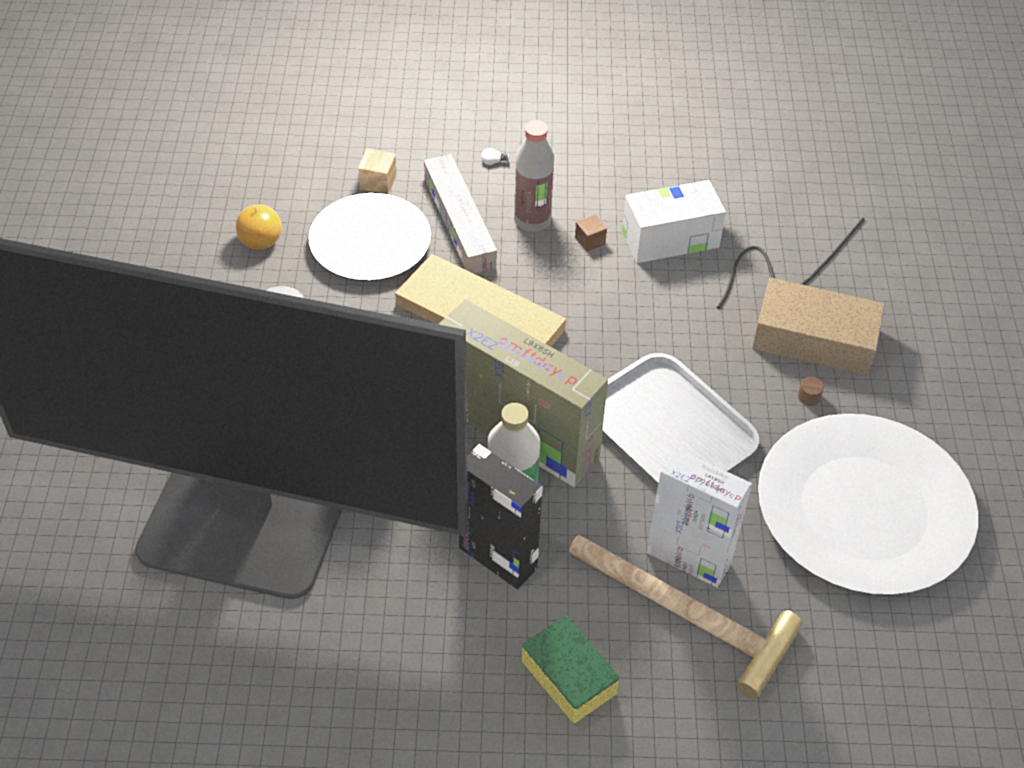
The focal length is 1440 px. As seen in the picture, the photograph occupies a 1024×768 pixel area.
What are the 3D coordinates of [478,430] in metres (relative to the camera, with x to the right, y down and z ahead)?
(-0.043, 0.059, 1.834)

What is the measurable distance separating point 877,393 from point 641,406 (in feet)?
1.03

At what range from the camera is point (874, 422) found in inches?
72.07

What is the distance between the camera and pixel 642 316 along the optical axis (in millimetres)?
1963

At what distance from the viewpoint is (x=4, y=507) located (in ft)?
5.72

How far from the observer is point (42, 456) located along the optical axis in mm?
1794

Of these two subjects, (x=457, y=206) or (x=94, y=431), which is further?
(x=457, y=206)

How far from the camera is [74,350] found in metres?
1.53

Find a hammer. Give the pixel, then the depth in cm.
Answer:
(700,615), 164.2 cm

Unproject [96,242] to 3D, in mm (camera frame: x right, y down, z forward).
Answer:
(-587, -200, 2031)

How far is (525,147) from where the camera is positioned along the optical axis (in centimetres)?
196.2

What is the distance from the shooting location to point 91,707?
62.23 inches

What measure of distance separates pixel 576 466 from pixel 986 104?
1003 mm

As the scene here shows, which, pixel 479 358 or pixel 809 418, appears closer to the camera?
pixel 479 358

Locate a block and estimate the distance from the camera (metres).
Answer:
[377,171], 2.074 metres

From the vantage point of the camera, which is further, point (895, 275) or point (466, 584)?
point (895, 275)

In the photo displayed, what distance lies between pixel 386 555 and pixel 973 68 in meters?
1.29

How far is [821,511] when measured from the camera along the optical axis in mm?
1760

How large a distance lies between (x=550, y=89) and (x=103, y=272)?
1027 mm
